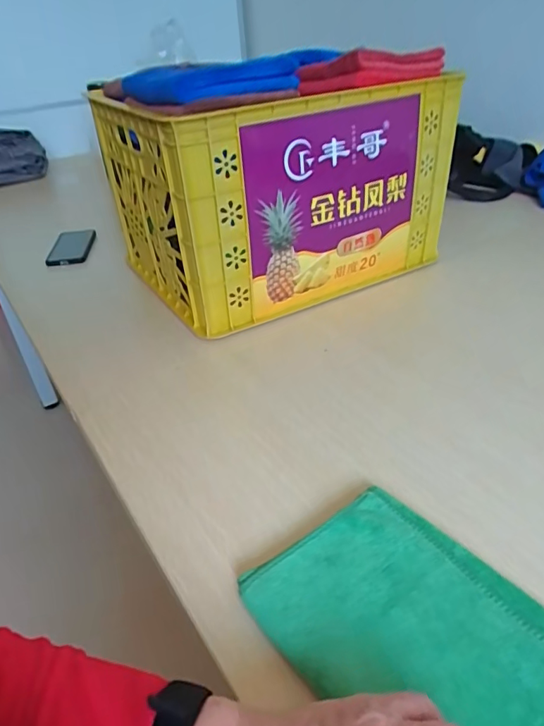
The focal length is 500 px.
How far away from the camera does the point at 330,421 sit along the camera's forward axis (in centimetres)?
52.4

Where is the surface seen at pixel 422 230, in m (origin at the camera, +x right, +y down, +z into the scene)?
(0.258, -0.228, 0.864)

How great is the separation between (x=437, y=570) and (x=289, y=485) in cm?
14.7

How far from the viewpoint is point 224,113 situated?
23.04 inches

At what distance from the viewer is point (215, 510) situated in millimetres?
458

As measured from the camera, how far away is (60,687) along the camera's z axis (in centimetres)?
27.5

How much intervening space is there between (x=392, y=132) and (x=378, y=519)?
1.868 ft

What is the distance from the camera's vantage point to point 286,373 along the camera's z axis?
613mm

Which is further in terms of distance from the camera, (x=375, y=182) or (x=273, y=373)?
(x=375, y=182)

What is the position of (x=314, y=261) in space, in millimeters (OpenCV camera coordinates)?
(64, -152, 750)

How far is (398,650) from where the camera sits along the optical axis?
13.15 inches

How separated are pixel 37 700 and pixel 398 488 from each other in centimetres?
31.5

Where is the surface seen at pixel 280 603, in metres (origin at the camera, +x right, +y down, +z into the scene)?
(0.006, 0.173, 0.364)

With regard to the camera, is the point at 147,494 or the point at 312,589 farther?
the point at 147,494

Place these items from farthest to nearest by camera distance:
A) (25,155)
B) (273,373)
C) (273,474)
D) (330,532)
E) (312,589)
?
(25,155)
(273,373)
(273,474)
(330,532)
(312,589)

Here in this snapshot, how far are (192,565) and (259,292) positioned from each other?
41.3 cm

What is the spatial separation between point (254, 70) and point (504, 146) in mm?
993

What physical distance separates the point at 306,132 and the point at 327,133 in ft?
0.120

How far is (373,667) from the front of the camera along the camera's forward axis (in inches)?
12.86

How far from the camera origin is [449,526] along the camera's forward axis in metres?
0.426

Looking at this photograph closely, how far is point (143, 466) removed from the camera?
0.526 m

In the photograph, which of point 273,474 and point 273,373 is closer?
point 273,474

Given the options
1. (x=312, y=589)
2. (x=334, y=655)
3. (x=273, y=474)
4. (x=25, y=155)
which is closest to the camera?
(x=334, y=655)
